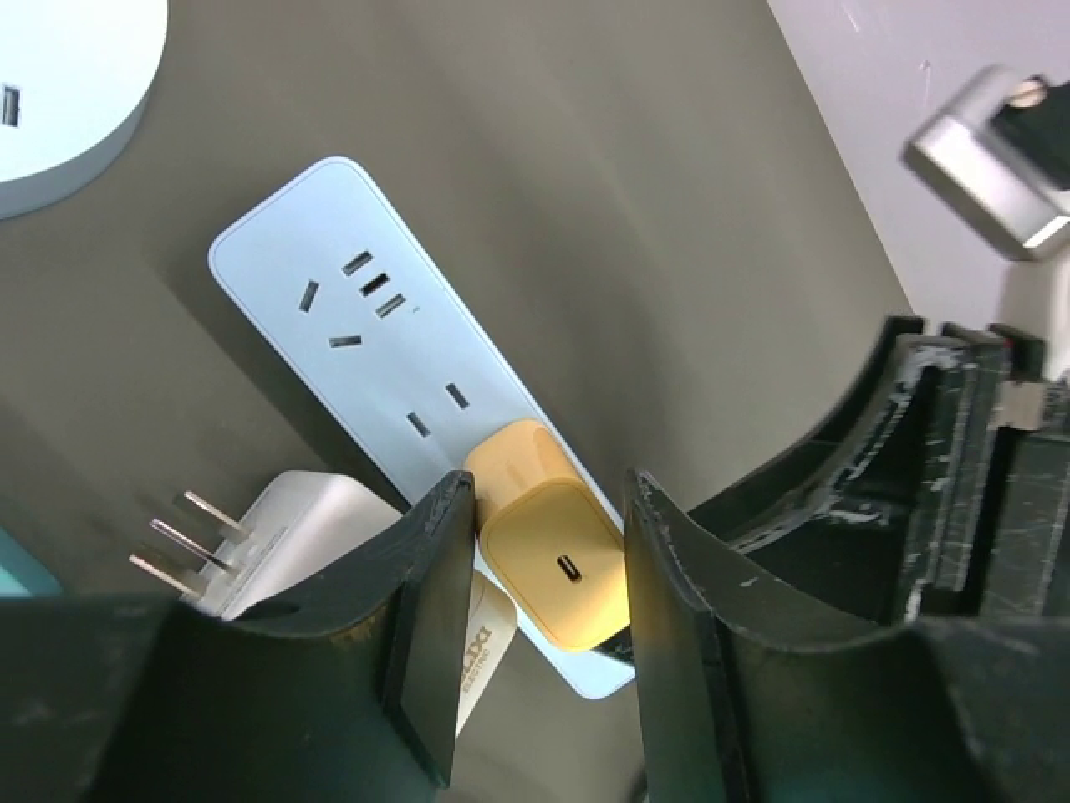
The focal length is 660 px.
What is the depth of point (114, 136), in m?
0.142
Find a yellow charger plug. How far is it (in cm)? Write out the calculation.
Pixel: (552, 544)
Opposite edges: (480, 443), (615, 633)
Apparent size = √((615 − 480)² + (633 − 443)²) = 233 px
Physical size ≈ 5.5 cm
Distance = focal length × physical size ÷ apparent size = 660 × 5.5 ÷ 233 = 15.6 cm
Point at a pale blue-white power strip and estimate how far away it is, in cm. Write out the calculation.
Pixel: (325, 268)
Opposite edges: (349, 432), (483, 332)
Apparent size = √((483 − 349)² + (432 − 332)²) = 167 px
Physical size ≈ 4.3 cm
Distance = focal length × physical size ÷ apparent size = 660 × 4.3 ÷ 167 = 17.0 cm
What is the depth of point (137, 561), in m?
0.157
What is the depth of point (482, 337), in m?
0.167
